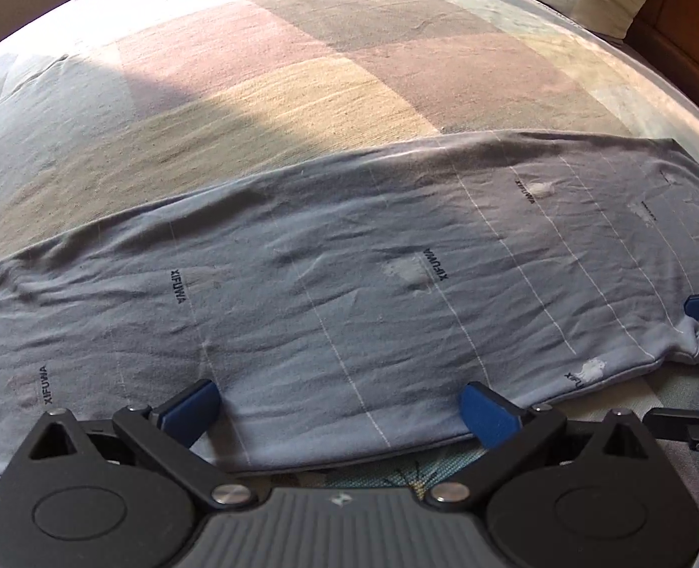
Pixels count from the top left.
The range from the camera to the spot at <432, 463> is 13 cm.
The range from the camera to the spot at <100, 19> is 38 cm.
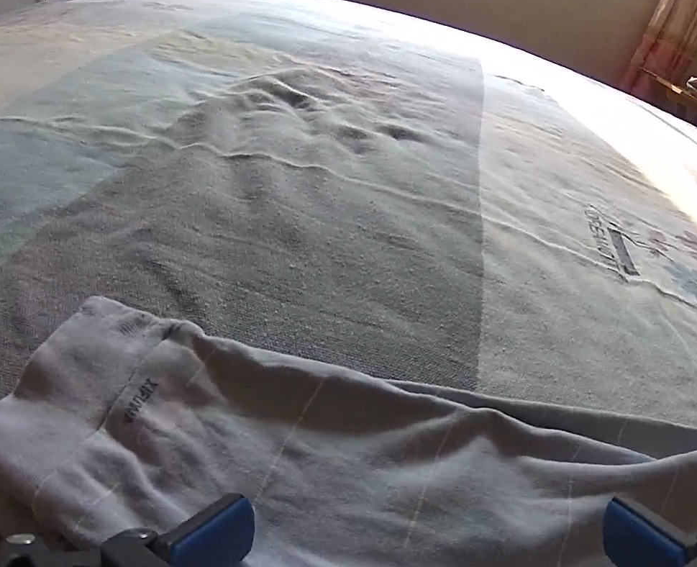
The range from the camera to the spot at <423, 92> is 60 cm.
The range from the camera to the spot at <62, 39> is 59 cm.
